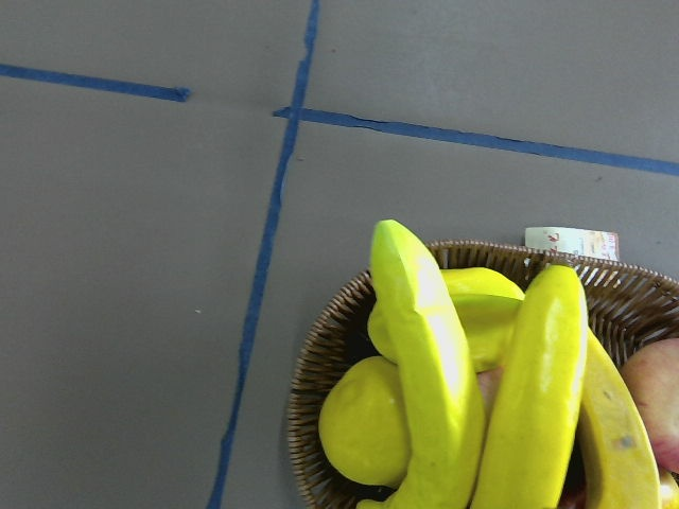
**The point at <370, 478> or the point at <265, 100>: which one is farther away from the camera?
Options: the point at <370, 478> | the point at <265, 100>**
the point at <265, 100>

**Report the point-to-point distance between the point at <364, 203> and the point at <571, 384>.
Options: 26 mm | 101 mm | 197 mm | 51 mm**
197 mm

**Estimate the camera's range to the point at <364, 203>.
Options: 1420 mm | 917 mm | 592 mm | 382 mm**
382 mm

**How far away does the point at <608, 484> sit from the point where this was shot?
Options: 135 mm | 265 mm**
265 mm

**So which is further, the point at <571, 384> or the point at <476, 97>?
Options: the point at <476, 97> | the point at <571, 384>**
the point at <476, 97>

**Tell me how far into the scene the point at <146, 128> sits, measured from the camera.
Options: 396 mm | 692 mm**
396 mm

